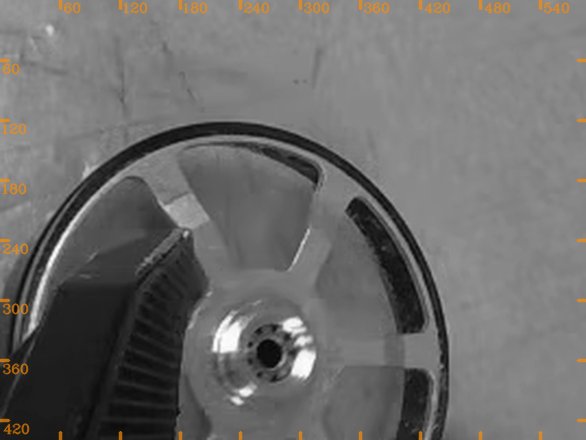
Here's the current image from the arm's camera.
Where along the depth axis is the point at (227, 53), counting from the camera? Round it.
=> 0.19 m
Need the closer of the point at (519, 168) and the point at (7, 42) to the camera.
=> the point at (7, 42)
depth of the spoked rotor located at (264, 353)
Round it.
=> 0.15 m
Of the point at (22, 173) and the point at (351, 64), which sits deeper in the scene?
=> the point at (351, 64)
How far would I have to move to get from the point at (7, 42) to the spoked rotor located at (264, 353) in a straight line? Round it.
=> 0.08 m
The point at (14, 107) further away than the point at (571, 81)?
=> no
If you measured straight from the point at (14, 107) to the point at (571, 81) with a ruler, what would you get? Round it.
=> 0.14 m
